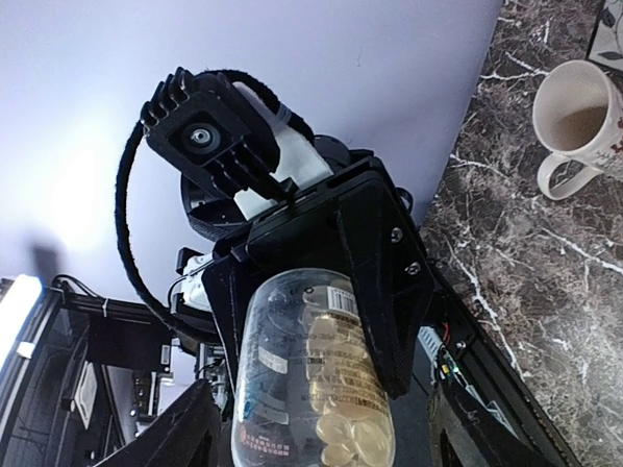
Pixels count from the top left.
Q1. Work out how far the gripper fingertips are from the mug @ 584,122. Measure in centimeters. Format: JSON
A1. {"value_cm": 37.6}

